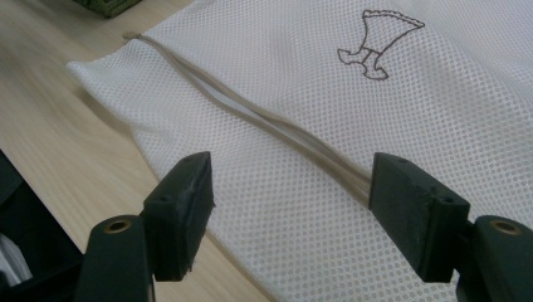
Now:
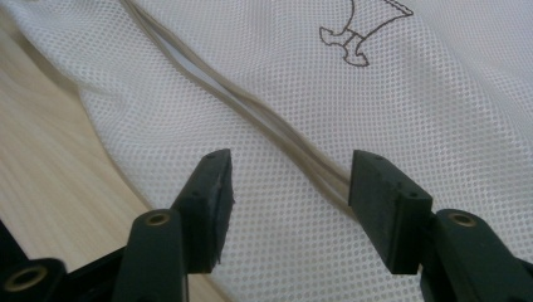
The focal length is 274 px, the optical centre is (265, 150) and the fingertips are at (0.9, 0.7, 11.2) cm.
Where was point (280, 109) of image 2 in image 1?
[311, 128]
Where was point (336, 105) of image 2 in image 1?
[362, 117]
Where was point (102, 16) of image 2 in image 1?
[146, 66]
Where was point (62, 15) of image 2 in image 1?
[113, 70]
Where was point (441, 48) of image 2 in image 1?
[458, 52]
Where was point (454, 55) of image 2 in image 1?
[472, 58]
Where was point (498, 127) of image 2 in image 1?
[529, 120]
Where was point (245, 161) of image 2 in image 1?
[285, 178]
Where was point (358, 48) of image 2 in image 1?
[376, 63]
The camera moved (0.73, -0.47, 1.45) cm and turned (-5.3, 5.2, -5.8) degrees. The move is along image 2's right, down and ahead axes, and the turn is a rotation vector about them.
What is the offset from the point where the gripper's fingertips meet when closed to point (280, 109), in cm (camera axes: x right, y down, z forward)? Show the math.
In image 1: (311, 128)
Lens distortion: small
Corrected for the turn = (311, 128) rotated by (5.3, -5.2, 5.8) degrees = (289, 106)
Shift in x = 289 - 280 = 9 px, too small to triangulate
Depth ≈ 17.7 cm
Right of the camera = (x - centre x) × depth / focal length = (280 - 265) × 17.7 / 274 = 1.0 cm
Down from the camera = (y - centre y) × depth / focal length = (109 - 150) × 17.7 / 274 = -2.6 cm
Offset = (right, down, depth) - fingertips = (1.0, -2.6, 17.7) - (0.9, 0.7, 11.2) = (0.1, -3.3, 6.5) cm
If I closed now, would that point be between the fingertips? no
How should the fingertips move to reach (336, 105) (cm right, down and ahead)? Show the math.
In image 1: (362, 117)
Lens distortion: small
Corrected for the turn = (362, 117) rotated by (5.3, -5.2, 5.8) degrees = (340, 101)
Shift in x = 340 - 336 = 4 px, too small to triangulate
Depth ≈ 18.4 cm
Right of the camera = (x - centre x) × depth / focal length = (336 - 265) × 18.4 / 274 = 4.8 cm
Down from the camera = (y - centre y) × depth / focal length = (105 - 150) × 18.4 / 274 = -3.0 cm
Offset = (right, down, depth) - fingertips = (4.8, -3.0, 18.4) - (0.9, 0.7, 11.2) = (3.9, -3.7, 7.2) cm
If I closed now, would that point be between the fingertips? no
